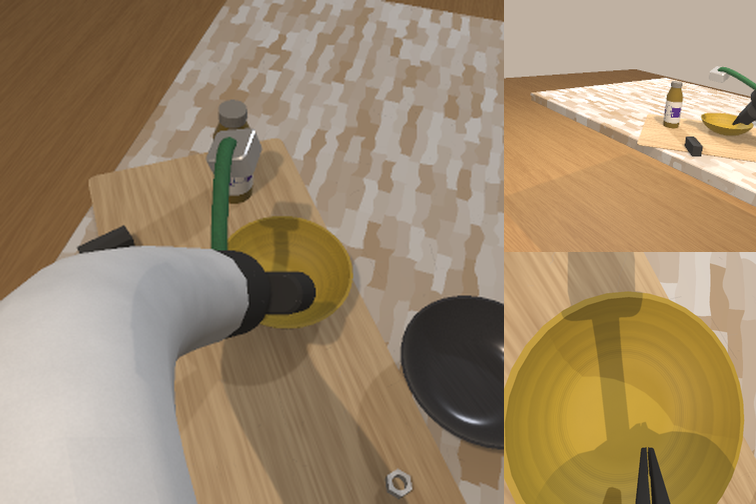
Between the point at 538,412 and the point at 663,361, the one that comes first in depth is the point at 538,412.
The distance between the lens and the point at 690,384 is 6.3 inches.
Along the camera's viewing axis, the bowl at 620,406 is 5.9 inches out.
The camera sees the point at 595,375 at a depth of 5.7 inches.
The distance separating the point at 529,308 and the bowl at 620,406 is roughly 3.2 inches.
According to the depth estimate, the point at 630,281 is 6.3 inches from the camera.
